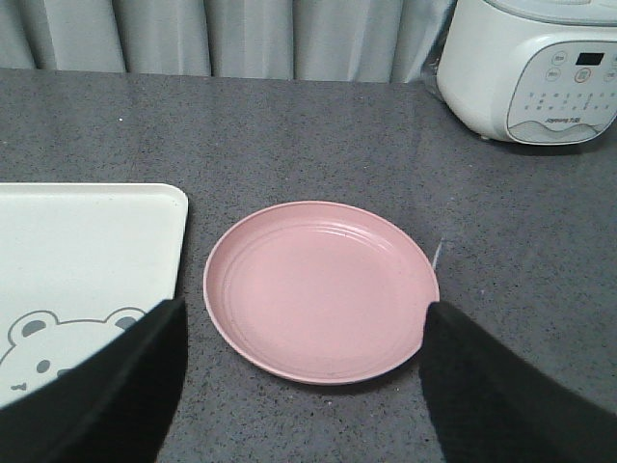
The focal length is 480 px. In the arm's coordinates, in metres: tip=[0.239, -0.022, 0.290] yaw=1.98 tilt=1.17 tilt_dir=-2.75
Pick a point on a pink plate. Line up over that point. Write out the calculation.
Pink plate: pixel (320, 291)
Where the gripper would land: below the image
Offset right in the image ≈ 0.025 m
Offset up in the image ≈ 0.193 m
Image right, in the arm's axes = (cos(yaw), sin(yaw)) = (cos(1.98), sin(1.98)) = (-0.398, 0.917)
Image up, in the arm's axes = (-sin(yaw), cos(yaw)) = (-0.917, -0.398)
Move = offset right × image right + offset up × image up = 0.025 × (-0.398, 0.917) + 0.193 × (-0.917, -0.398) = (-0.187, -0.054) m
Goal = tip + move = (0.239, -0.022) + (-0.187, -0.054) = (0.052, -0.076) m
Distance to move = √((-0.187)² + (-0.054)²) = 0.195 m
Lined up before moving (within 0.02 m)? 0.195 ≥ 0.02, so no
